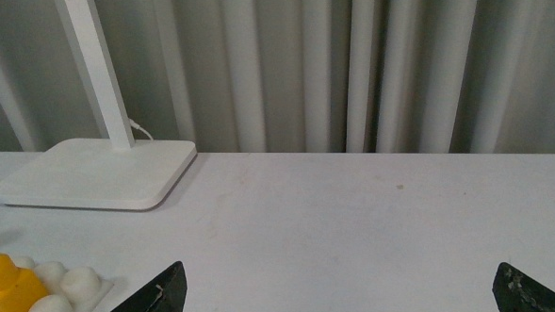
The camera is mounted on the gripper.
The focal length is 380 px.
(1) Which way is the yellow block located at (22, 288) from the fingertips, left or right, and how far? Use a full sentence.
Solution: Seen from the wrist camera, the yellow block located at (22, 288) is offset from the fingertips by 21.1 cm to the left.
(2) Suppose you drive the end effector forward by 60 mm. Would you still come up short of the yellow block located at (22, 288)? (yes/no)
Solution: yes
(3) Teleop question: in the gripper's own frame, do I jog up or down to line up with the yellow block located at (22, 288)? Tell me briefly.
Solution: The gripper should go down.
